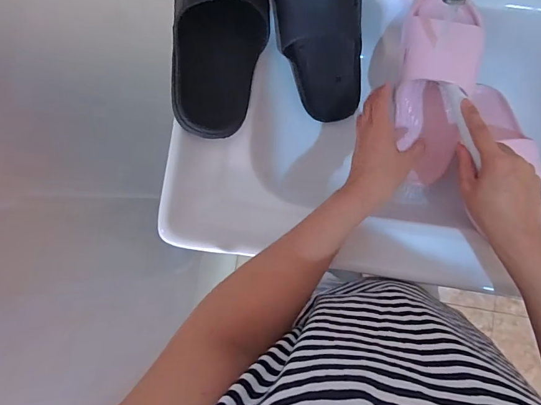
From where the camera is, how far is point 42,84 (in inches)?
21.38

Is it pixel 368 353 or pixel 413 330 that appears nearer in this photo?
pixel 368 353

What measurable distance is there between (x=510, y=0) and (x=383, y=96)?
269 millimetres

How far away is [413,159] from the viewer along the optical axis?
0.411 metres

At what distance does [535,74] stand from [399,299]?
40.5cm

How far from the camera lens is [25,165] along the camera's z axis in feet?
1.796

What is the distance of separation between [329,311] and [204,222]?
0.207 meters

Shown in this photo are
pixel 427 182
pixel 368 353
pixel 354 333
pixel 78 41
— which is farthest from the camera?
pixel 78 41

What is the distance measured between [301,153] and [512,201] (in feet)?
1.005

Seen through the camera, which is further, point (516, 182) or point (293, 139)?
point (293, 139)

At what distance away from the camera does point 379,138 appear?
404 mm

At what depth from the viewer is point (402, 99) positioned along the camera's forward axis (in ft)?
1.610

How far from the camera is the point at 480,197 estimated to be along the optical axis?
0.355 metres

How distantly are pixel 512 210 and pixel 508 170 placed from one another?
0.129 feet

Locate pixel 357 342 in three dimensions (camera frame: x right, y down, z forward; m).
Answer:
(0.069, 0.105, 0.291)

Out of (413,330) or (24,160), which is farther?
(24,160)

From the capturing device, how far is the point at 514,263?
1.118ft

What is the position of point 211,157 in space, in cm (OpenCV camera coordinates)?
(-7.2, -6.2, 51.3)

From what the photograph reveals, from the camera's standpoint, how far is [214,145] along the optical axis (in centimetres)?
51.3

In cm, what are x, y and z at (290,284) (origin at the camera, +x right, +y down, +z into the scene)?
(2.2, 7.4, 35.6)

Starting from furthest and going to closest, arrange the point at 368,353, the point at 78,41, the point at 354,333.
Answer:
the point at 78,41, the point at 354,333, the point at 368,353

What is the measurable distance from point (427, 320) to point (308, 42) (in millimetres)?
386

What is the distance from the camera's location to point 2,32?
477 mm
